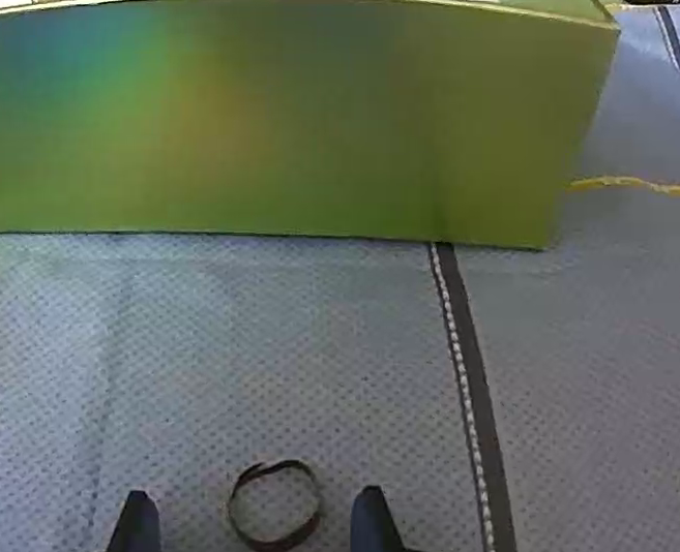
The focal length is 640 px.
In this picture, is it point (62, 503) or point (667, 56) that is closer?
point (62, 503)

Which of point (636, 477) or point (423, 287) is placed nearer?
point (636, 477)

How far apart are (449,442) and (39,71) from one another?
0.129 metres

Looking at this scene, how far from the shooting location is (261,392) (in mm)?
145

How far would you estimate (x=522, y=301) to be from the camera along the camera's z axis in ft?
0.558

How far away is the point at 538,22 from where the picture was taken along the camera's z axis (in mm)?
129

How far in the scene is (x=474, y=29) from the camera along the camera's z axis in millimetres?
131

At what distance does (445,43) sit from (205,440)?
0.103 m

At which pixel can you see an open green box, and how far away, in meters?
(163, 128), 0.148 meters

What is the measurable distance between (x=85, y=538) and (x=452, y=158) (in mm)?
123

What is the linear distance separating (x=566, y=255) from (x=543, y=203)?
0.024 m

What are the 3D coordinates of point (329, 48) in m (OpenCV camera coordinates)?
(-0.001, -0.050, 0.134)

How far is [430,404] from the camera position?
14.6 cm

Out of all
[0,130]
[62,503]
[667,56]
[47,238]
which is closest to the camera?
[62,503]

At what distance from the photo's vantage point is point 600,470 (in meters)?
0.137

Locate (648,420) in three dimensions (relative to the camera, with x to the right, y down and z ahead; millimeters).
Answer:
(80, 34, 146)

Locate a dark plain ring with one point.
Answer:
(275,509)

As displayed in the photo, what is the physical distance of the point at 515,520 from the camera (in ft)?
0.419

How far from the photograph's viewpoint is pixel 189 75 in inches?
5.41
